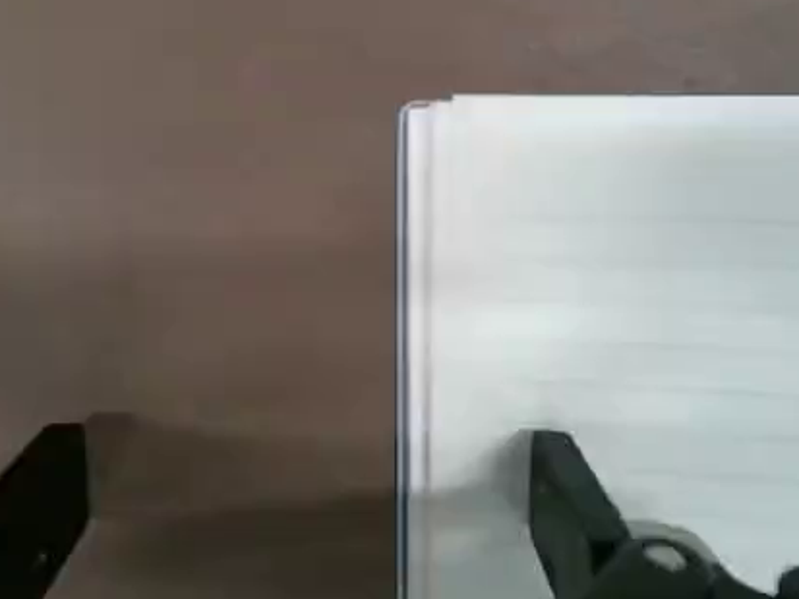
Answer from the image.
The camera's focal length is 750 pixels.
- the notebook left-right relation to gripper: Right
- up/down move to align with the notebook (tool frame): Up by 3.3 centimeters
